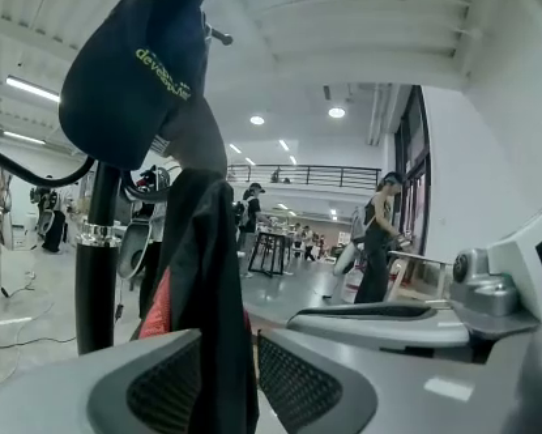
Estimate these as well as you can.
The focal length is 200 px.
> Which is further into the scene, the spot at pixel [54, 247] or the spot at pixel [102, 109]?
spot at pixel [54, 247]
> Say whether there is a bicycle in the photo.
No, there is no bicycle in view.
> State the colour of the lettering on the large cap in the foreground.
The lettering is yellow.
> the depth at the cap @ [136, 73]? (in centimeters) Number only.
12.9
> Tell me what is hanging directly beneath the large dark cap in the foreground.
A dark garment is hanging beneath the cap.
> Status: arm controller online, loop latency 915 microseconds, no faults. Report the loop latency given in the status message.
The loop latency is 915 microseconds.
